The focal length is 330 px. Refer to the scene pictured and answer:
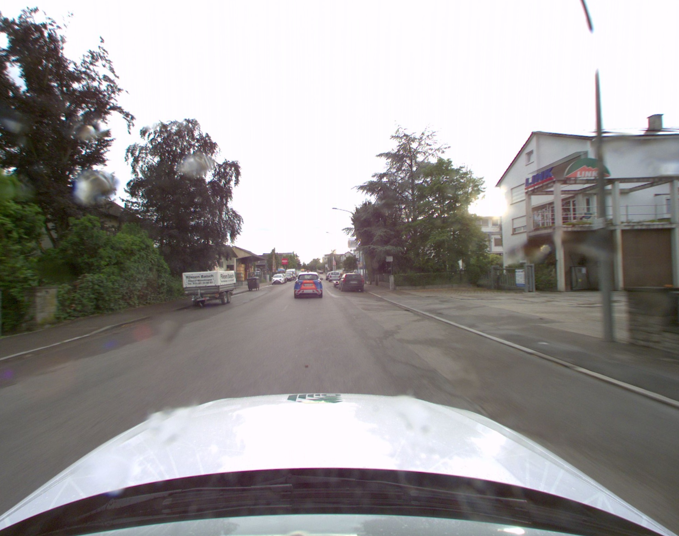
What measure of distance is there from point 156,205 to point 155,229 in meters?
1.69

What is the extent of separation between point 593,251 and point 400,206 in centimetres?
1402

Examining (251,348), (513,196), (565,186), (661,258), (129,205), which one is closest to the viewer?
(251,348)

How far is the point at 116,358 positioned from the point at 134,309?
32.2ft

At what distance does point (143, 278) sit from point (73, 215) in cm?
420

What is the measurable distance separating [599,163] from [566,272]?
1816 centimetres

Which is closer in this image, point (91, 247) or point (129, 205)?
point (91, 247)

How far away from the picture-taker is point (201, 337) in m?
7.98

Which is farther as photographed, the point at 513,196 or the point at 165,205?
the point at 513,196

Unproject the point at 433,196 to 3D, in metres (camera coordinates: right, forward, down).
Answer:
(7.13, 26.09, -5.46)

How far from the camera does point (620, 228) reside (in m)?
20.3

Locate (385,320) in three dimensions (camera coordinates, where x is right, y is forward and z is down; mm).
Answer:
(1424, 10638, 1647)

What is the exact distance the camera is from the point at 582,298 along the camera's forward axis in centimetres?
1644

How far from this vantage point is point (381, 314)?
11.9 metres

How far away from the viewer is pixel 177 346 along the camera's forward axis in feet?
22.9

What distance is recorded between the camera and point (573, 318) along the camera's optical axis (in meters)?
10.3

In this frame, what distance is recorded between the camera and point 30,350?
7011mm

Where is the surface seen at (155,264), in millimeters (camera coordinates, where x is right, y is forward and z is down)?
(-9918, 16583, -160)

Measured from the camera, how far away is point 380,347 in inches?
257

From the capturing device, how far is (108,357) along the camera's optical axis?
20.0 feet

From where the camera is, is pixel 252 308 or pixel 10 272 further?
pixel 252 308

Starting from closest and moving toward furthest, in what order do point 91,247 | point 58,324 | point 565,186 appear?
point 58,324 → point 91,247 → point 565,186

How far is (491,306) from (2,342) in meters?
15.7
